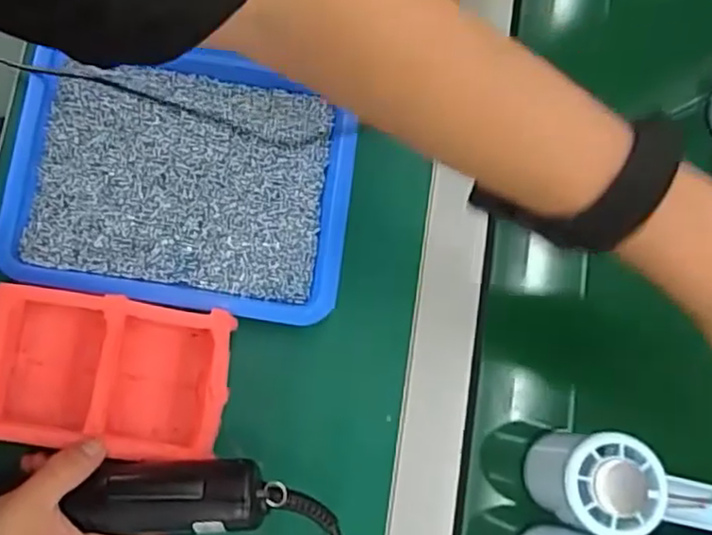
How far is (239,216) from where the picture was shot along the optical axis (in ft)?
1.420

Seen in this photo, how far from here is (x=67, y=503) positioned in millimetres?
339

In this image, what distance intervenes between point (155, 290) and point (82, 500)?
13.0 cm

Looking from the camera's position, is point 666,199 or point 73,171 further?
point 73,171

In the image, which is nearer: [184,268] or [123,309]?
[123,309]

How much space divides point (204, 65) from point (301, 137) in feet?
0.265

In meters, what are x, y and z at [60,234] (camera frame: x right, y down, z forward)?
(-0.191, -0.021, 0.399)

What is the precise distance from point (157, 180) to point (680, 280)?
29.4 centimetres

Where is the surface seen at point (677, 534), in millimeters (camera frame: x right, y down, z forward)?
(190, 164, 455)

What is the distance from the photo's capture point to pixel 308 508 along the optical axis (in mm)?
362

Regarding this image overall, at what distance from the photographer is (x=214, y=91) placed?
0.440m

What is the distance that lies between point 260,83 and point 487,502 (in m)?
0.343

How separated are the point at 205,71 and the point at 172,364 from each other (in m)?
0.197

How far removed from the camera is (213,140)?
1.429 feet

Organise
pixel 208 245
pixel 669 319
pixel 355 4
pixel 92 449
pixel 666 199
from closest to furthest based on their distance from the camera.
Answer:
pixel 355 4, pixel 666 199, pixel 92 449, pixel 208 245, pixel 669 319

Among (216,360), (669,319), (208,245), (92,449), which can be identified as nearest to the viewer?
(92,449)

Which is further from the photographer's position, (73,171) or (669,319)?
(669,319)

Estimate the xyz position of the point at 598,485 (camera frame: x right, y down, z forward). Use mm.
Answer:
(129, 122, 405)

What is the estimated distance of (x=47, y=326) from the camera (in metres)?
0.387

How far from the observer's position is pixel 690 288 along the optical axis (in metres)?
0.327

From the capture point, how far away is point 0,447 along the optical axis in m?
0.369

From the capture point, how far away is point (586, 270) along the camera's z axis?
1.992ft

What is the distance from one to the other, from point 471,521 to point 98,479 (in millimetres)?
285
